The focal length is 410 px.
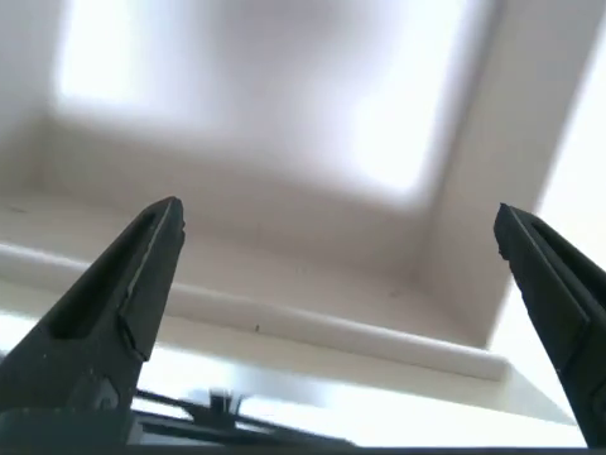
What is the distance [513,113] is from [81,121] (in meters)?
0.33

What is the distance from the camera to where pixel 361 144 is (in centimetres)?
37.1

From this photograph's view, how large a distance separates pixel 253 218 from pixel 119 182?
0.12 metres

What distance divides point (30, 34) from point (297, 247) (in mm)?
255

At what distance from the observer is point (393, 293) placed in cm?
34.1

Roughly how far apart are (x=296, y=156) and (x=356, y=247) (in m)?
0.10

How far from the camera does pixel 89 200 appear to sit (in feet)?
1.13

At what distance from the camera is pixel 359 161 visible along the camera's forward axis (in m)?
0.37

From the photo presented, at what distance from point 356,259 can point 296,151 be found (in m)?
0.12

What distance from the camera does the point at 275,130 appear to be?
361 millimetres

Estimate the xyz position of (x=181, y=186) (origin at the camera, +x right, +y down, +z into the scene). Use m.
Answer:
(-0.106, -0.035, 0.357)

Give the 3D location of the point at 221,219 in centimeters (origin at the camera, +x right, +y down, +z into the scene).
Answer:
(-7.3, -0.7, 36.7)

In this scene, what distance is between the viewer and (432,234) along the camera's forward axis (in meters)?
0.36

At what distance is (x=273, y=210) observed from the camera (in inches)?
14.59

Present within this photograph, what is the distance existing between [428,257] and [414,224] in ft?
0.12

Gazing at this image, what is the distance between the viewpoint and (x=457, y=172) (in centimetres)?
34.3

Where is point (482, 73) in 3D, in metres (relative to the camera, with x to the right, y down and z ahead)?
(0.150, -0.128, 0.337)

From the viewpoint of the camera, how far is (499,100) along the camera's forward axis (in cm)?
30.9
